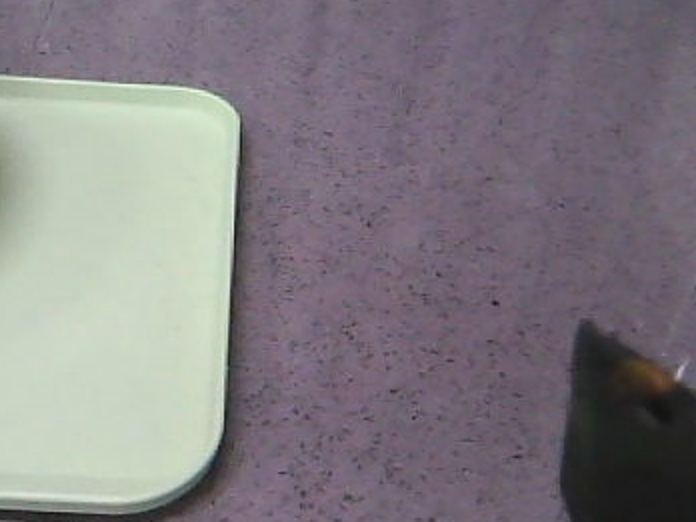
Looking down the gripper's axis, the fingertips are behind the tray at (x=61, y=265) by 280 millimeters.
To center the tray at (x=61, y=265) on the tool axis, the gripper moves 82 millimeters to the left and 121 millimeters down.
